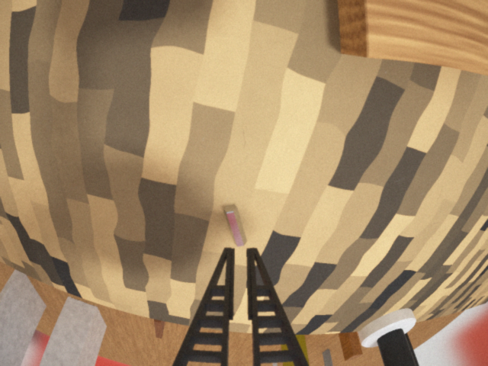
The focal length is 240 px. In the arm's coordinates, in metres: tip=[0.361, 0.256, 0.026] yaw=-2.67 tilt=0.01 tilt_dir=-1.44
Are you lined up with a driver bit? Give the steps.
Driver bit: at (235, 225)
Going straight down, the gripper lands at: (240, 211)
Gap right in the picture ≈ -0.003 m
Gap up in the picture ≈ -0.005 m
Picture right, in the arm's axes = (cos(yaw), sin(yaw)) = (cos(-2.67), sin(-2.67)) = (-0.891, -0.454)
Picture up, in the arm's axes = (-sin(yaw), cos(yaw)) = (0.454, -0.891)
Move = gap right × picture right + gap up × picture up = -0.003 × (-0.891, -0.454) + (-0.005) × (0.454, -0.891) = (0.000, 0.006) m
Target = tip + move = (0.361, 0.256) + (0.000, 0.006) = (0.361, 0.262) m
Distance to move = √(0.000² + 0.006²) = 0.006 m
Lined up (within 0.02 m)? 0.006 < 0.02, so yes
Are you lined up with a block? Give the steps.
Block: at (417, 31)
Going straight down, the gripper lands at: (240, 211)
Gap right in the picture ≈ 0.075 m
Gap up in the picture ≈ 0.117 m
Picture right, in the arm's axes = (cos(yaw), sin(yaw)) = (cos(-2.67), sin(-2.67)) = (-0.891, -0.454)
Picture up, in the arm's axes = (-sin(yaw), cos(yaw)) = (0.454, -0.891)
Move = gap right × picture right + gap up × picture up = 0.075 × (-0.891, -0.454) + 0.117 × (0.454, -0.891) = (-0.014, -0.138) m
Target = tip + move = (0.361, 0.256) + (-0.014, -0.138) = (0.347, 0.118) m
Distance to move = √((-0.014)² + (-0.138)²) = 0.139 m
Lined up (within 0.02 m)? 0.139 ≥ 0.02, so no
